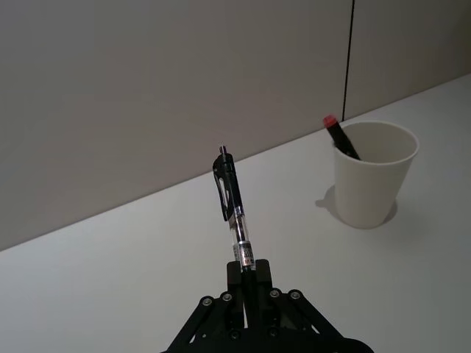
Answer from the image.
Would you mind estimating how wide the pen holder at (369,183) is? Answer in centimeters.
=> 7.8
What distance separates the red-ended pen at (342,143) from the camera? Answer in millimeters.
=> 306
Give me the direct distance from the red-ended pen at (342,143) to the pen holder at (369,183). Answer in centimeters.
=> 5.1
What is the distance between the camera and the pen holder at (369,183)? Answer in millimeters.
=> 305
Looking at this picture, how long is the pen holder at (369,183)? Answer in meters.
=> 0.128
